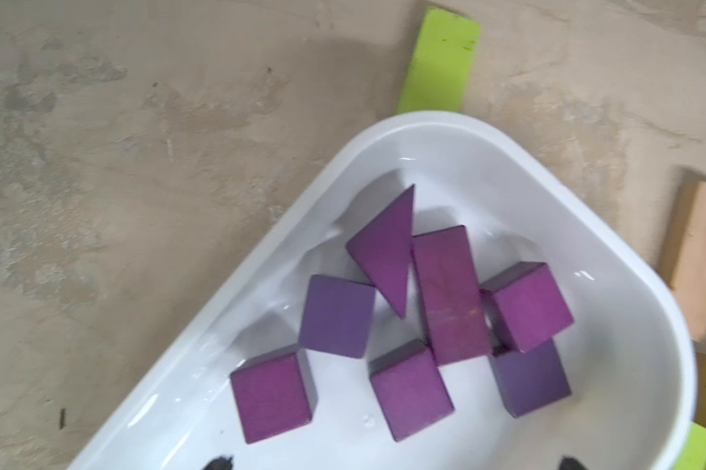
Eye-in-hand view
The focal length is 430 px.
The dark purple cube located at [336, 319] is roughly 29 millimetres across.
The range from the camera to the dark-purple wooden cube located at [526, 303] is 198 millimetres.
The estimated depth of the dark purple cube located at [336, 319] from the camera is 190 millimetres.
